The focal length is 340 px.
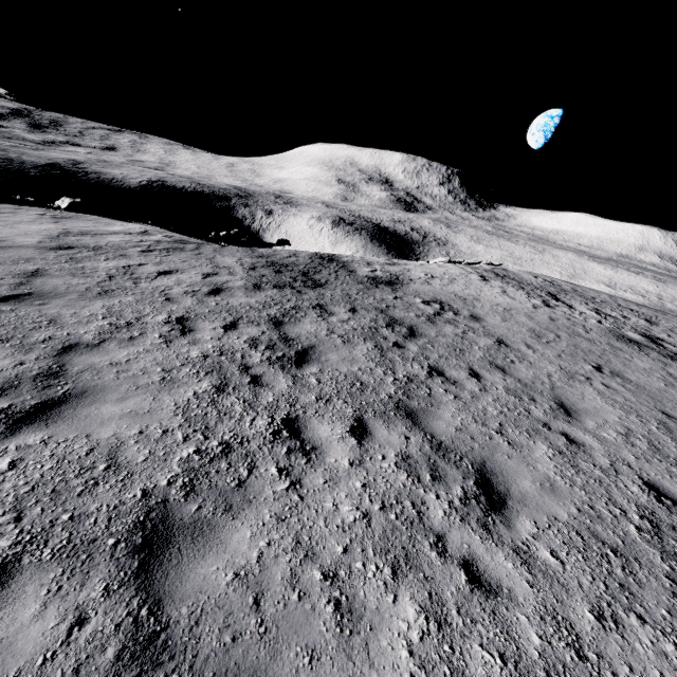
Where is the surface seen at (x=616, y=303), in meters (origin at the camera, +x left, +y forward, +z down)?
(-20.05, 24.44, -2.56)

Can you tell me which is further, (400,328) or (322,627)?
(400,328)

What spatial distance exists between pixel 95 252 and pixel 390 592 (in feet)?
40.2

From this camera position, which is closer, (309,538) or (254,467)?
(309,538)

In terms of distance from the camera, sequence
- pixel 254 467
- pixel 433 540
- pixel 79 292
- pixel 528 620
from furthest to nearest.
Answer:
pixel 79 292 → pixel 254 467 → pixel 433 540 → pixel 528 620

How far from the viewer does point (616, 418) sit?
7.39 meters

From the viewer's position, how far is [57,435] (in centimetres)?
389

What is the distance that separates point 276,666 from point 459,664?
1429 millimetres

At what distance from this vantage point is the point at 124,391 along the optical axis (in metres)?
4.91

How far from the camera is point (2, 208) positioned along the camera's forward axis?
13.6 metres

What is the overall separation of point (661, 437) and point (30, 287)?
13733 millimetres

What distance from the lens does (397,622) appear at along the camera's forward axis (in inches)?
113

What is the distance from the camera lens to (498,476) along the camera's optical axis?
4887 mm

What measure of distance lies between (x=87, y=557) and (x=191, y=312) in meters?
5.93

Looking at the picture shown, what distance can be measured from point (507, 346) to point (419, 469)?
7270 mm

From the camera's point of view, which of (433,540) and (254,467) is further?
(254,467)

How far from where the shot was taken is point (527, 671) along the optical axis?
106 inches

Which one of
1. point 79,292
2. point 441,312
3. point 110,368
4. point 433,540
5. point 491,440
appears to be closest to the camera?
point 433,540

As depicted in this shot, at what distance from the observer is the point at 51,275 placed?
825 centimetres

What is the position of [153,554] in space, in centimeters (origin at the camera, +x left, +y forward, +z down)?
(160, 293, 187)

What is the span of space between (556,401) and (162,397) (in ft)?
26.2

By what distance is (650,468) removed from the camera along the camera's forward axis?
5.86 meters

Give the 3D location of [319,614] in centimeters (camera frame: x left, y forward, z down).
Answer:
(15, 280, 228)
